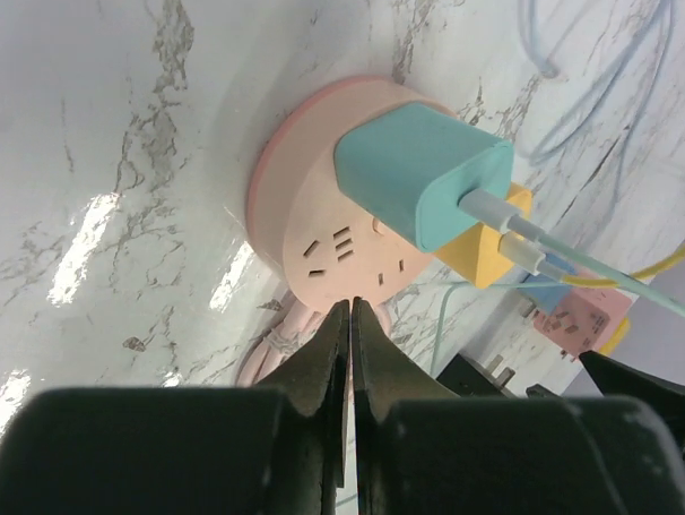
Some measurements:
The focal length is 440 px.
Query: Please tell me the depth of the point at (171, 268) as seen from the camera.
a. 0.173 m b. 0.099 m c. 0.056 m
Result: a
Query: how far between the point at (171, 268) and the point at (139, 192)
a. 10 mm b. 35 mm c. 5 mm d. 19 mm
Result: b
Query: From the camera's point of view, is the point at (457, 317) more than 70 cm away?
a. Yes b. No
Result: b
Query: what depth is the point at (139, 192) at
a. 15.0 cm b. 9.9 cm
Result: a
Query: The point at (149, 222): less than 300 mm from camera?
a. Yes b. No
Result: a
